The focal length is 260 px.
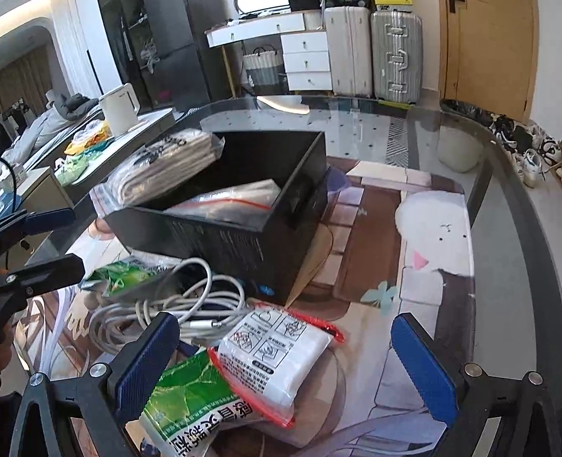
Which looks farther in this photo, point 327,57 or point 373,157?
point 327,57

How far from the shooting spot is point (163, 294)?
0.549 feet

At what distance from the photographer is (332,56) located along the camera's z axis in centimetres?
150.3

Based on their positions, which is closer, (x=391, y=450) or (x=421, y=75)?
(x=391, y=450)

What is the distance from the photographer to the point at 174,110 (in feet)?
7.79

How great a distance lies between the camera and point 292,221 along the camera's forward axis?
0.16 metres

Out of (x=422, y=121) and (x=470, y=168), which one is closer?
(x=470, y=168)

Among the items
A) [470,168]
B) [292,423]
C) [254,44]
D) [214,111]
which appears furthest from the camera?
[254,44]

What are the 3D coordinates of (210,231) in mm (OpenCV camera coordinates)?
(-39, 2, 141)

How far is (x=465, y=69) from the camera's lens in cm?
143.3

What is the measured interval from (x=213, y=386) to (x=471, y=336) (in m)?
0.17

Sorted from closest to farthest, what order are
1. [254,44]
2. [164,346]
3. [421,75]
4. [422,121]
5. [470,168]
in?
[164,346] < [470,168] < [422,121] < [421,75] < [254,44]

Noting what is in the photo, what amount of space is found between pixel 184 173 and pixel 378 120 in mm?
391

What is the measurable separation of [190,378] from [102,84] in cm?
368.2

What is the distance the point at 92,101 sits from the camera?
1451 mm

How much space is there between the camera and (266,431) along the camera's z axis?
0.375 ft

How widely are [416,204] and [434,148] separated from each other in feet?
0.61

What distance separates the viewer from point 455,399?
0.158ft

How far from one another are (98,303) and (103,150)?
99.9cm

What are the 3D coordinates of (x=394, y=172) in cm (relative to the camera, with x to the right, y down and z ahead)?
(13.0, -6.6, 27.2)

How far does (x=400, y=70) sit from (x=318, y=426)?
187.1 centimetres

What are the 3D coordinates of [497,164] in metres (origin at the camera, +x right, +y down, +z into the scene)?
(0.332, -0.105, 0.286)

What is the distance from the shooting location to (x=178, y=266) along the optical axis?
0.17m
